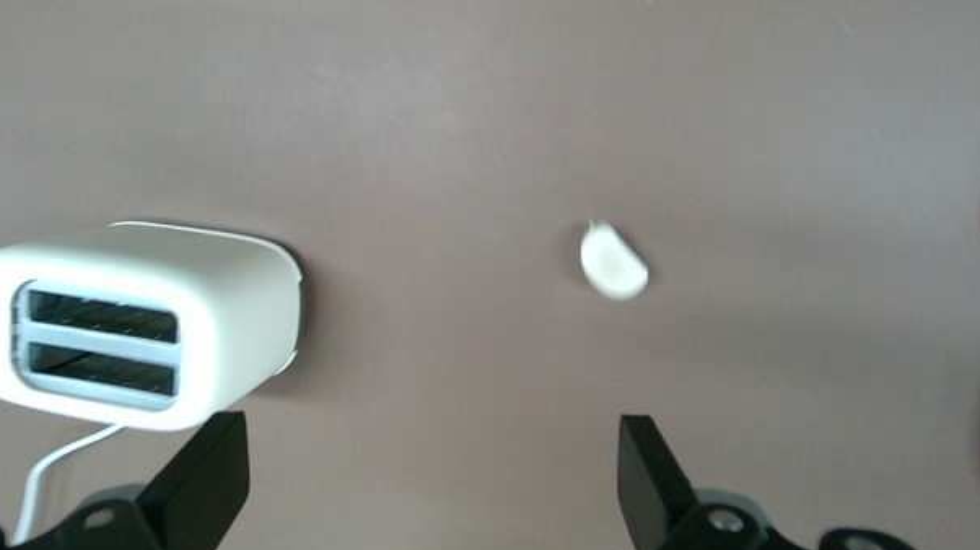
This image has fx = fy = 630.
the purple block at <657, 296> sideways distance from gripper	no purple block in this image
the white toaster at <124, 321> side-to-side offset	left by 10.5 inches
